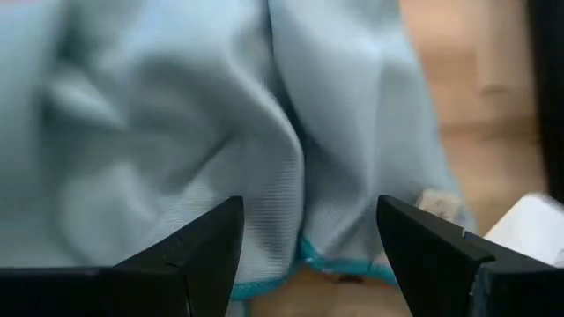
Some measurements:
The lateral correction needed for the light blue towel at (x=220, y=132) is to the left.
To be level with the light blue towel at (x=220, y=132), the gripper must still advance 9 millimeters.
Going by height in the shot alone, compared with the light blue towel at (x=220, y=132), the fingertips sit lower.
